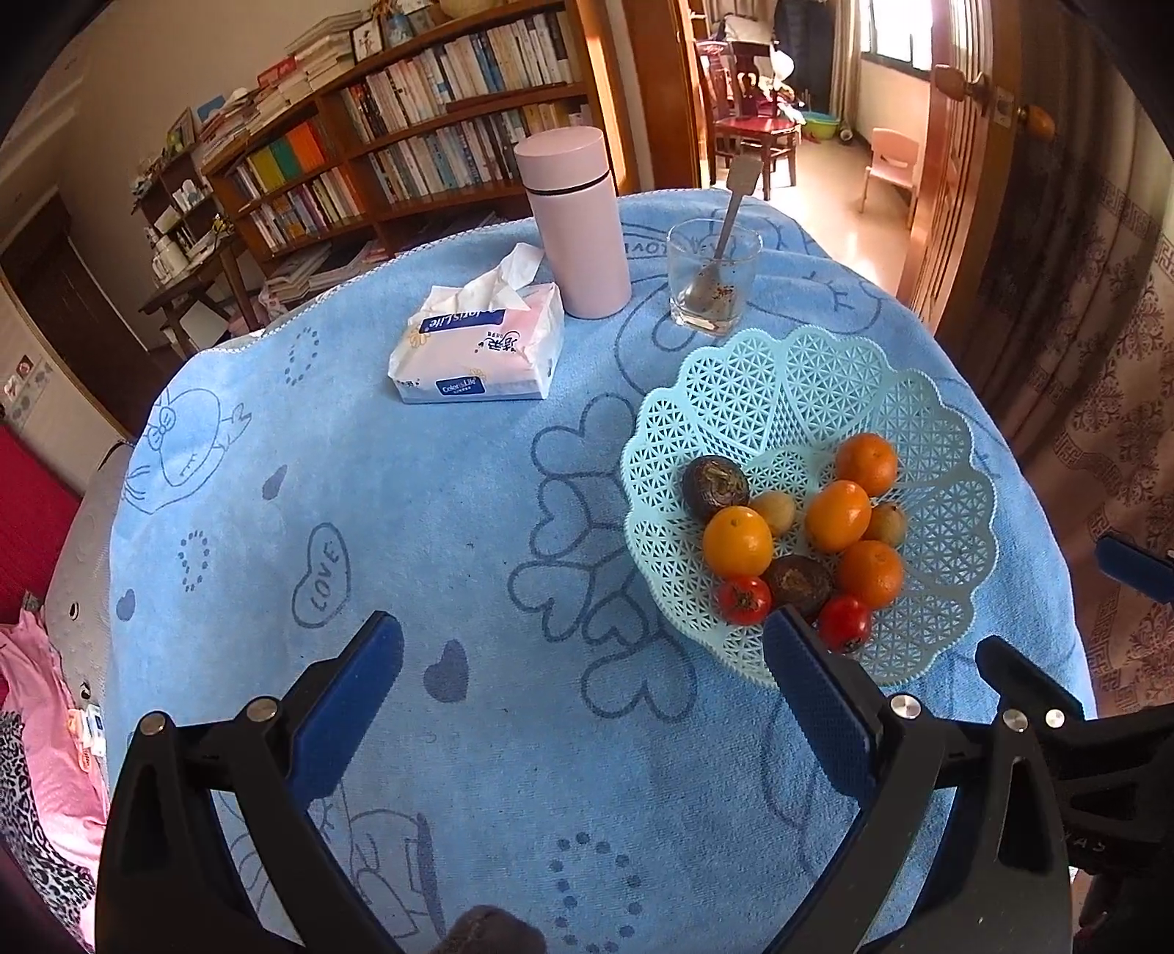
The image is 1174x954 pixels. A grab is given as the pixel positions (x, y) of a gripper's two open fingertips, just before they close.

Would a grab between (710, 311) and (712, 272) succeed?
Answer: Yes

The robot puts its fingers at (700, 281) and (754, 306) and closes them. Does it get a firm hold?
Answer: No

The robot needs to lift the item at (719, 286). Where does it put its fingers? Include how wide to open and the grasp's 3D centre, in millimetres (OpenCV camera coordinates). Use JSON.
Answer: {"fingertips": [[656, 278], [769, 289]], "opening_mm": 86, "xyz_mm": [96, -150, 303]}

